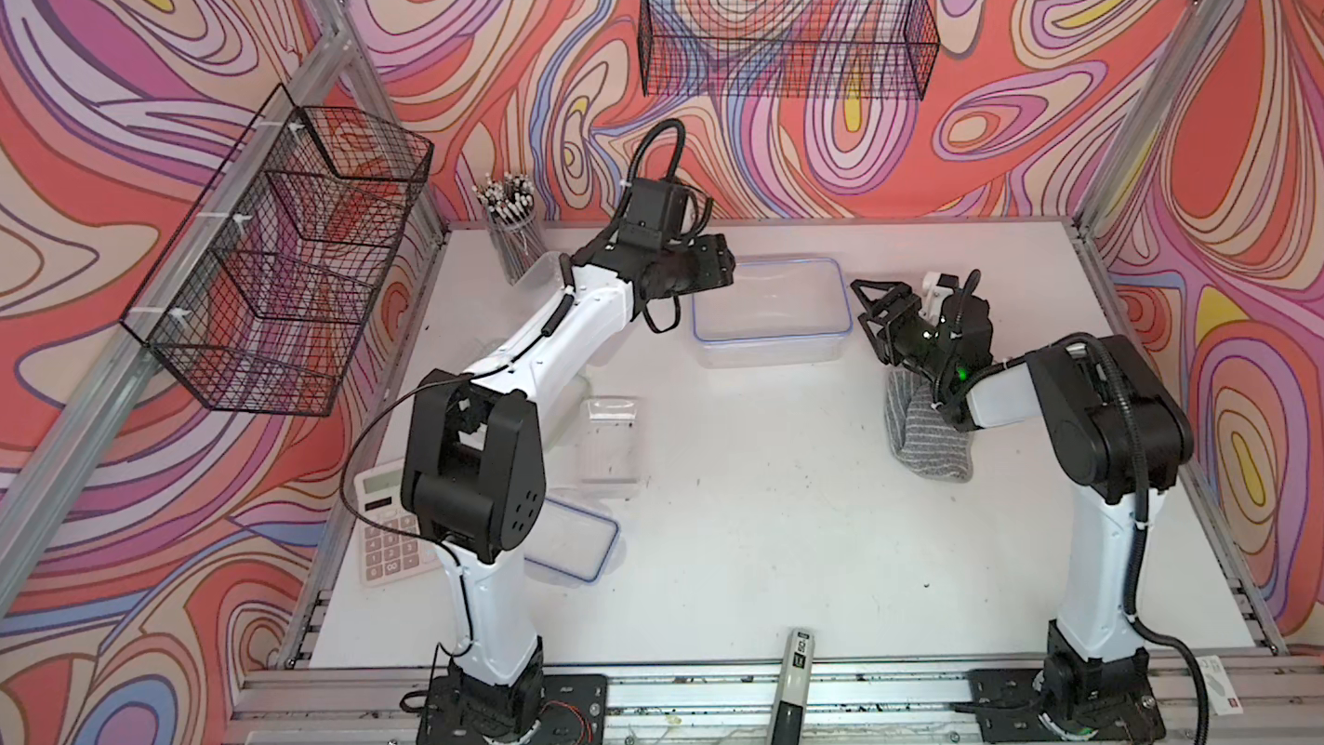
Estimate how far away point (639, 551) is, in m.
0.863
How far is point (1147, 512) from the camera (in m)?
0.585
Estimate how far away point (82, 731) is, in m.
0.576
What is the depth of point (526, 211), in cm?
103.0
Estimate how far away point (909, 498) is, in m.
0.904
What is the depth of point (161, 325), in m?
0.620
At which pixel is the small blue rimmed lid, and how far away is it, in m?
(571, 541), 0.872 m
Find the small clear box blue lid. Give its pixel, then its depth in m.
(606, 456), 0.949 m
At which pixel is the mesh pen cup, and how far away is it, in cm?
(508, 200), 100.7 cm
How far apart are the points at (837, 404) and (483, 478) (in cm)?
59.3
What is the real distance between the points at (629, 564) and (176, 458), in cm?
49.5
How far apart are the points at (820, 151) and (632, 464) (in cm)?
60.1
